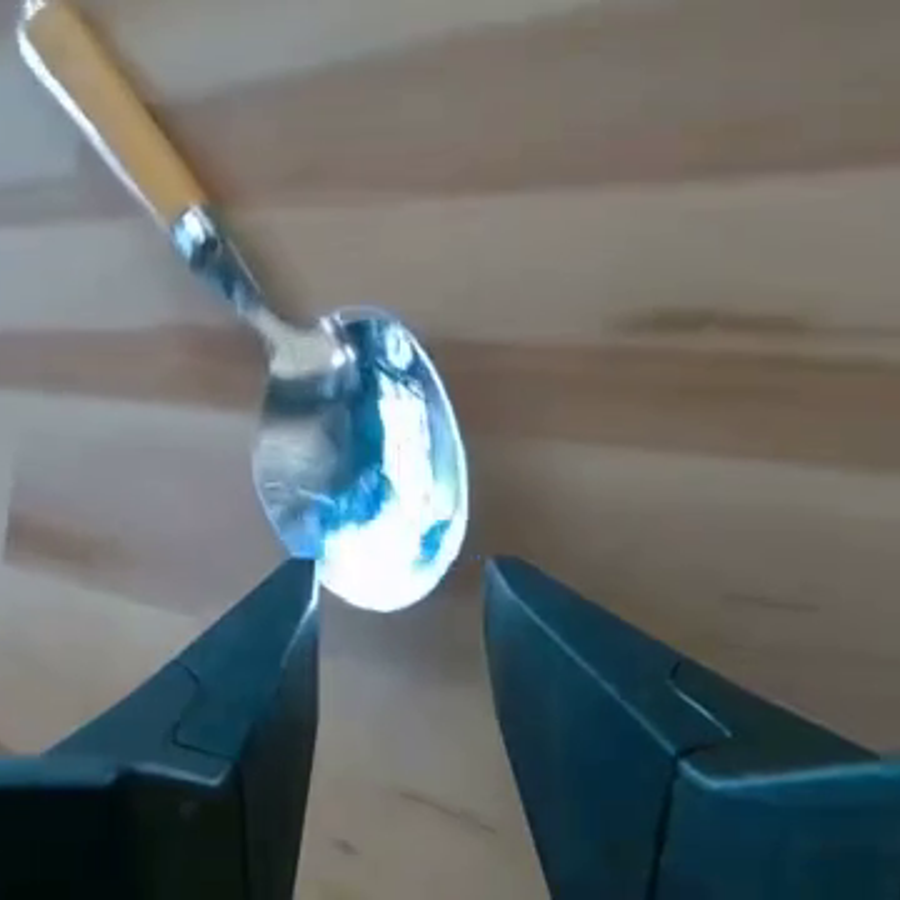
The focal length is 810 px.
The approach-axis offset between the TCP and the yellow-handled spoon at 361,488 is 3.1 cm.
